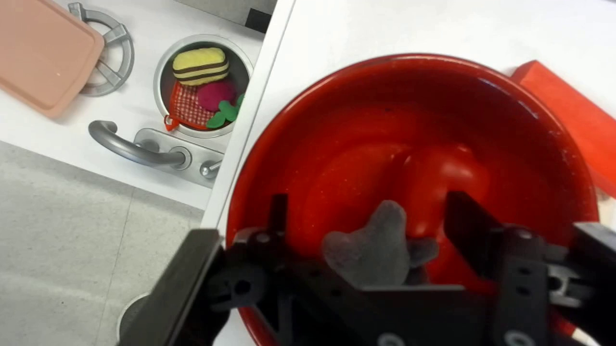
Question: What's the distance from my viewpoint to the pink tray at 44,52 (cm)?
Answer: 54.0 cm

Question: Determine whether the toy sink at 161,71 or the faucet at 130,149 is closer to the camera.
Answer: the faucet

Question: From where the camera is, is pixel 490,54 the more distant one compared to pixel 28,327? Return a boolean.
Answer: false

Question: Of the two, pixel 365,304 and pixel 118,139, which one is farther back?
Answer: pixel 118,139

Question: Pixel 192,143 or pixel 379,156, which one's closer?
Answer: pixel 379,156

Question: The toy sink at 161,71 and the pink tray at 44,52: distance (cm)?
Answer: 17.0 cm

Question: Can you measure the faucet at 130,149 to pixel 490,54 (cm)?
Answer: 39.4 cm

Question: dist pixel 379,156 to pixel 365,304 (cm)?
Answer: 12.1 cm

